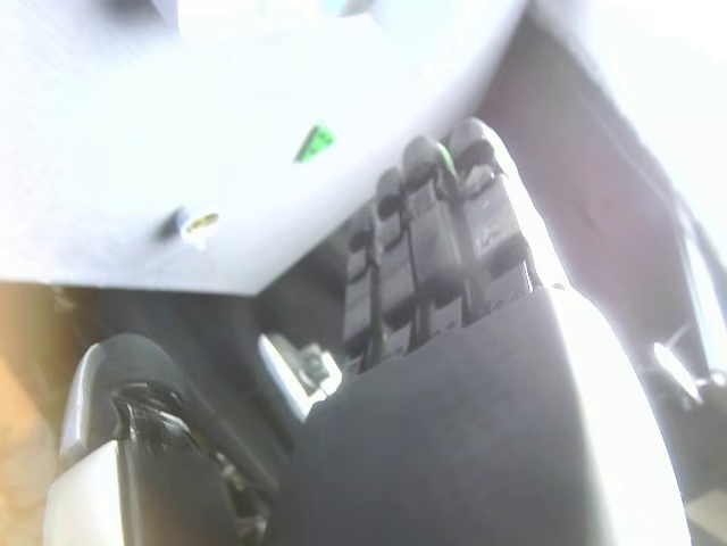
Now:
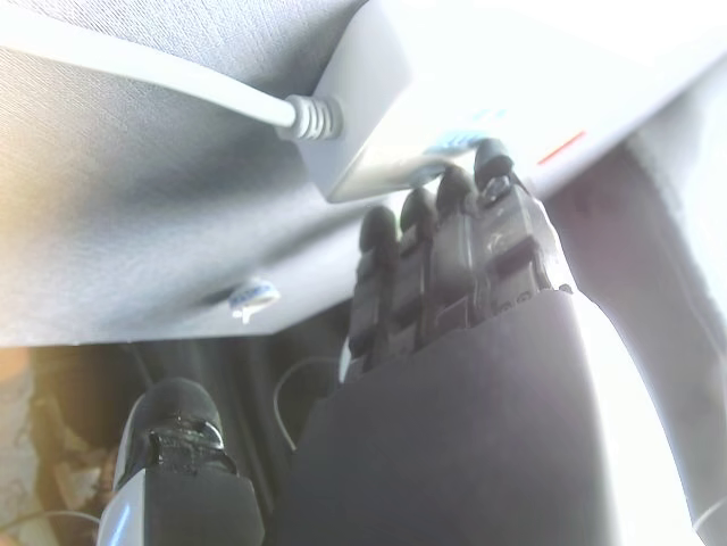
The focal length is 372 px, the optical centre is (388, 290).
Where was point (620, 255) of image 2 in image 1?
[554, 130]
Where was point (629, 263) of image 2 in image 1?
[564, 135]
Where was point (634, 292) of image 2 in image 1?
[574, 162]
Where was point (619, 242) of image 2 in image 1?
[551, 119]
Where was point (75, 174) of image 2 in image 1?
out of view
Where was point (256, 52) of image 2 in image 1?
out of view
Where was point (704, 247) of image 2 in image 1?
[625, 97]
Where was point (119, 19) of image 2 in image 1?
out of view
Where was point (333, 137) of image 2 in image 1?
out of view
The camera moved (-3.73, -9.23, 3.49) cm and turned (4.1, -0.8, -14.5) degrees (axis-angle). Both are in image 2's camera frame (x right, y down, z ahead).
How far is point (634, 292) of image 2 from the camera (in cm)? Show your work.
Match in image 1: (574, 162)
Lens distortion: small
With the camera's turn undone = (574, 162) rotated by (-4.1, 0.8, 14.5) degrees = (600, 240)
Disparity in y = 240 - 292 = -52 px
Pixels from centre = 240 - 290 = -50 px
Depth = (focal length × move down - pixels from centre × move ahead) / disparity = (372 × (-9.23) - (-50) × 3.49) / (-52) = (-3433.56 - (-174.5)) / (-52) = -3259.06 / (-52) = 62.7 cm
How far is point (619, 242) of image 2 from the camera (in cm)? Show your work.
Match in image 1: (551, 119)
Lens distortion: small
With the camera's turn undone = (551, 119) rotated by (-4.1, 0.8, 14.5) degrees = (587, 194)
Disparity in y = 194 - 242 = -48 px
Pixels from centre = 194 - 290 = -96 px
Depth = (focal length × move down - pixels from centre × move ahead) / disparity = (372 × (-9.23) - (-96) × 3.49) / (-48) = (-3433.56 - (-335.04)) / (-48) = -3098.52 / (-48) = 64.6 cm
